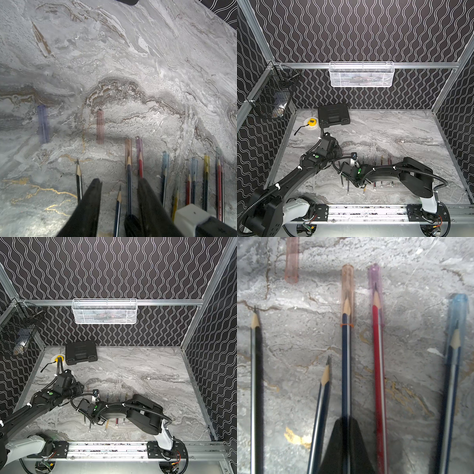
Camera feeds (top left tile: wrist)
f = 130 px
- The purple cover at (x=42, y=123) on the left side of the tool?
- Yes
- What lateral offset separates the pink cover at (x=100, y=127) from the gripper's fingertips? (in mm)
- 31mm left or so.
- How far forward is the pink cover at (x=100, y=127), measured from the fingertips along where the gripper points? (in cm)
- Estimated 11.2cm.
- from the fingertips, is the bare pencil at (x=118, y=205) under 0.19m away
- Yes
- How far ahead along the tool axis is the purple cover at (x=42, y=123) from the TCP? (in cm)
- 8.7cm or so.
